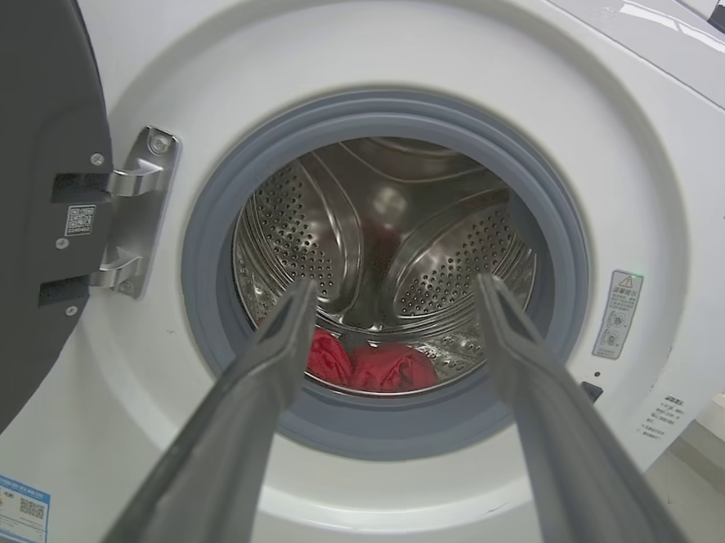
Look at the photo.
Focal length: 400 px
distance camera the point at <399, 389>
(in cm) It's 53.6 cm away.
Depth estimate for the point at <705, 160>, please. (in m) The camera is 0.257 m from the point at <705, 160>.
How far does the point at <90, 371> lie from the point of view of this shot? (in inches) Around 14.6 in.
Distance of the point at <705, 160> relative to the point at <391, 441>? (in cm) roughly 35.7 cm
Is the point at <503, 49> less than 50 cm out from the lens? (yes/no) Yes.
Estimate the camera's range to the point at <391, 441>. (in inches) Around 15.8 in.
